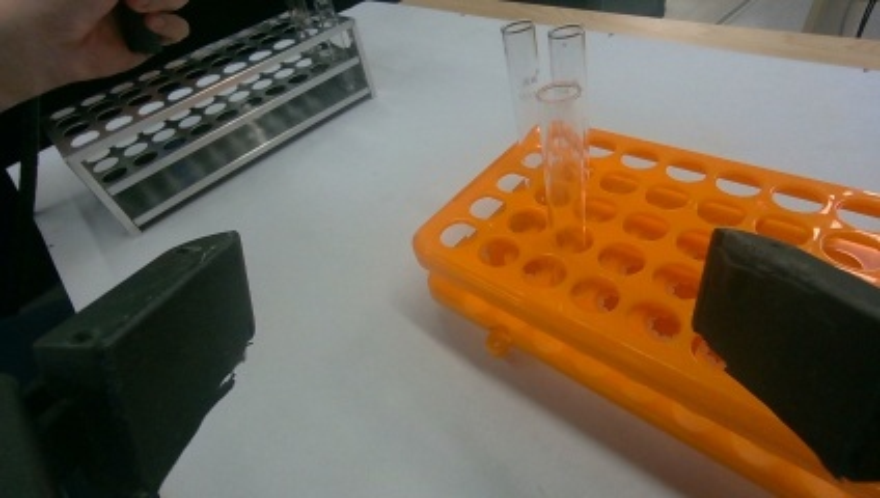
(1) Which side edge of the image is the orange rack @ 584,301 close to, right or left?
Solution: right
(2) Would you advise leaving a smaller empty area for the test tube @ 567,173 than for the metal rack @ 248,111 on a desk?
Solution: yes
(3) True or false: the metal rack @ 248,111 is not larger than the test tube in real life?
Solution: false
